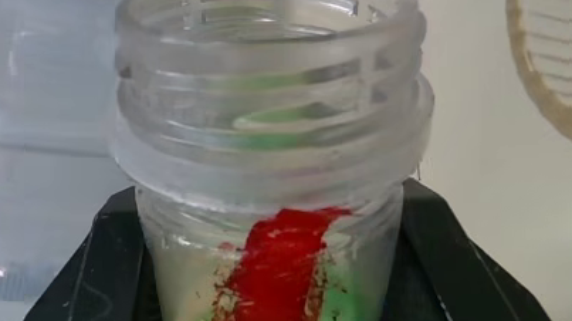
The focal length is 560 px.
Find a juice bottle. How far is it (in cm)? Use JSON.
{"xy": [268, 208], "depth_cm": 5.9}
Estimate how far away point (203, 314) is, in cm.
6.7
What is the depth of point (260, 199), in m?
0.059
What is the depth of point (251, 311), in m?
0.064
